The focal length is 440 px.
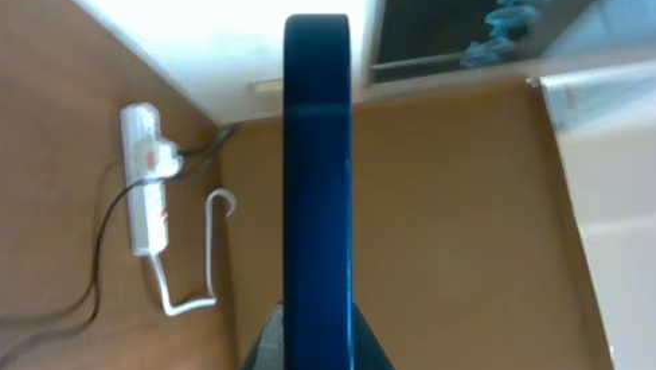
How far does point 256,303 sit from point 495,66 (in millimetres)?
803

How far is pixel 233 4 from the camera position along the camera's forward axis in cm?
58.4

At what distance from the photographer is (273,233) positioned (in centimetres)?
104.7

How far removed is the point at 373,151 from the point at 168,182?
1.604ft

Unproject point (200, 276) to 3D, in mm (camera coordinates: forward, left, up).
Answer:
(833, 242, -173)

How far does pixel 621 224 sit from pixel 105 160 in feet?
7.750

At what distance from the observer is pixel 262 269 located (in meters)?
1.034

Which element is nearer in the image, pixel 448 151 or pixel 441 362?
pixel 441 362

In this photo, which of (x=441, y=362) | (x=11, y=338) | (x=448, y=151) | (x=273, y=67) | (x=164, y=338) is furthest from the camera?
(x=448, y=151)

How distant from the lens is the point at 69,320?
0.438 meters

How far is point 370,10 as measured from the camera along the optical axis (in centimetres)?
66.1

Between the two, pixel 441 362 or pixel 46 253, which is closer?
pixel 46 253

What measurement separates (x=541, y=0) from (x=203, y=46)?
1.970 ft

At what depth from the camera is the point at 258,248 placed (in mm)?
1043

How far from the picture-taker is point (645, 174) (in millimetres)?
2144

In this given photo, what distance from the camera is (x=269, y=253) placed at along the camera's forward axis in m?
1.040

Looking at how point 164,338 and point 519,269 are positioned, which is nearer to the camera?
point 164,338

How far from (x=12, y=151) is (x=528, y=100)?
40.01 inches

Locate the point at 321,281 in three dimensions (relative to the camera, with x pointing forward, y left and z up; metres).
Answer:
(0.067, 0.001, -0.015)

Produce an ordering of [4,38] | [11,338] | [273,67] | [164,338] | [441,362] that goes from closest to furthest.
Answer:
[11,338] → [4,38] → [164,338] → [273,67] → [441,362]

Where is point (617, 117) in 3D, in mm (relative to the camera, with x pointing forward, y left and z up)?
(1744, -1158, 270)

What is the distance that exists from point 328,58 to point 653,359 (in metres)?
2.704

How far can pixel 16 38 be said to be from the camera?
0.408 metres
